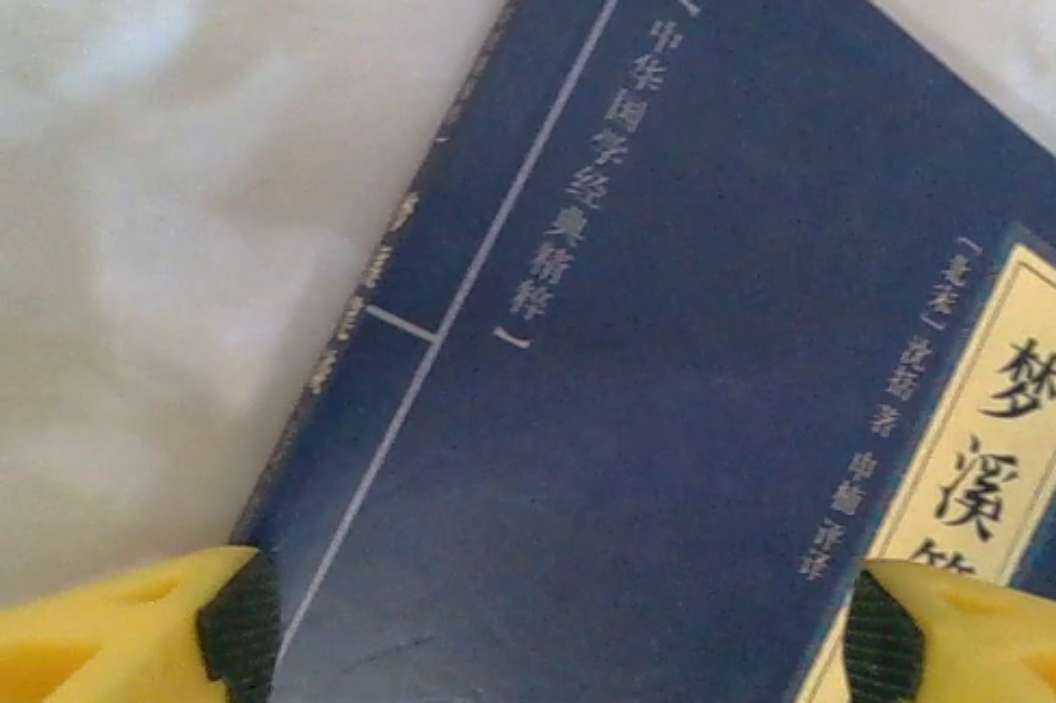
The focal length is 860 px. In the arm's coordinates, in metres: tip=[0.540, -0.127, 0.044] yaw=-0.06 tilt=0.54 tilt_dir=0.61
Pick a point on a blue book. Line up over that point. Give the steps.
Blue book: at (743, 345)
Going straight down, the gripper lands at: (507, 541)
Error right in the picture ≈ 0.034 m
Error up in the picture ≈ 0.024 m
Picture right, in the arm's axes = (cos(yaw), sin(yaw)) = (cos(-0.06), sin(-0.06)) = (0.998, -0.060)
Picture up, in the arm's axes = (-sin(yaw), cos(yaw)) = (0.060, 0.998)
Move = error right · picture right + error up · picture up = 0.034 · (0.998, -0.060) + 0.024 · (0.060, 0.998) = (0.035, 0.022) m
New position = tip + move = (0.540, -0.127) + (0.035, 0.022) = (0.575, -0.105) m
Distance to move = √(0.035² + 0.022²) = 0.041 m
Lined up before the move (within 0.02 m)? 0.041 ≥ 0.02, so no
